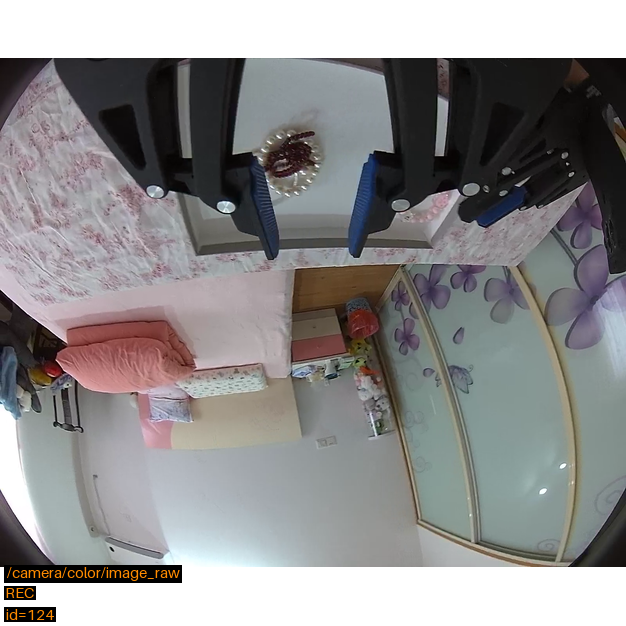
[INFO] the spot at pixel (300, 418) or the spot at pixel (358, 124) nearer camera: The spot at pixel (358, 124)
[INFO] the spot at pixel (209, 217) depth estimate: 24.1 centimetres
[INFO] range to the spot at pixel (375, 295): 207.7 centimetres
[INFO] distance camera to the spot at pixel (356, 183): 24.5 centimetres
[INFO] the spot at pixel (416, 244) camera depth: 32.2 centimetres
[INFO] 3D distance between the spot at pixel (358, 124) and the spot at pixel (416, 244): 19.8 centimetres
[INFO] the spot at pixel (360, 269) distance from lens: 169.4 centimetres
